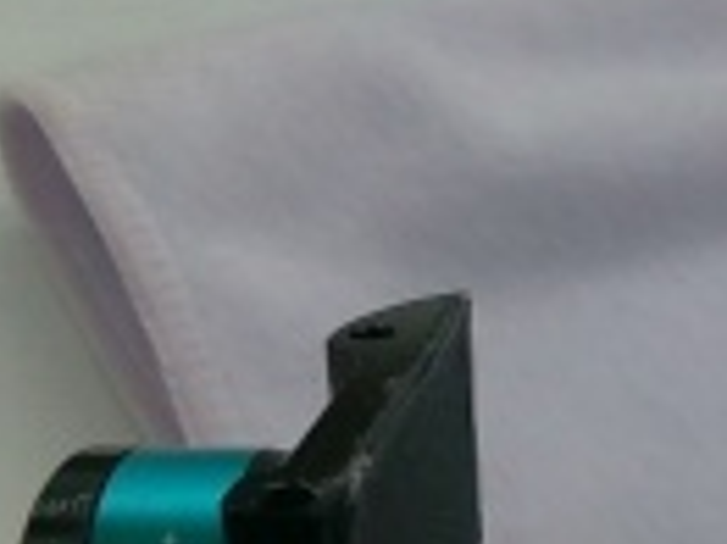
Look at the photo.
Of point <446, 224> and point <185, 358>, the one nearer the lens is point <185, 358>.
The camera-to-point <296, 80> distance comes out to 8.0 inches.
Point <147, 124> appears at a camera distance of 7.6 inches.
